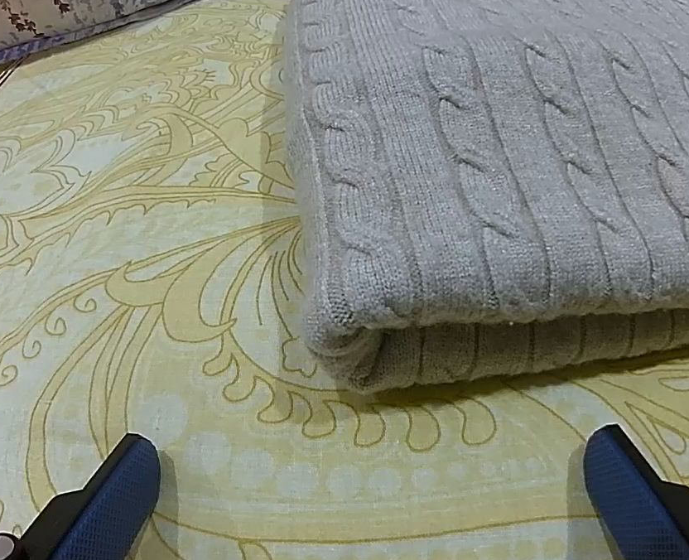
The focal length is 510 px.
the depth at the yellow patterned bedsheet seen at (84, 292)?
=> 14.3 centimeters
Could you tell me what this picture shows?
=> A folded grey cable-knit item lies on yellow patterned fabric, with two blue and black gripper fingers at the bottom edge and a bit of floral fabric in the top left corner.
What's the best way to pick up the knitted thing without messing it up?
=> Grip all the folded layers together gently and lift slowly so it stays folded and the knit doesn't snag.
Which is nearest the camera out of the surface at (14, 358) and the surface at (72, 523)?
=> the surface at (72, 523)
More than 7 centimeters between the camera and the surface at (561, 489)?
=> yes
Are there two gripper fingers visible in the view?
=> Yes, there are two.
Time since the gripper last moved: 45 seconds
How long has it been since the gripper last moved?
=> It has been 45 seconds since the gripper last moved.
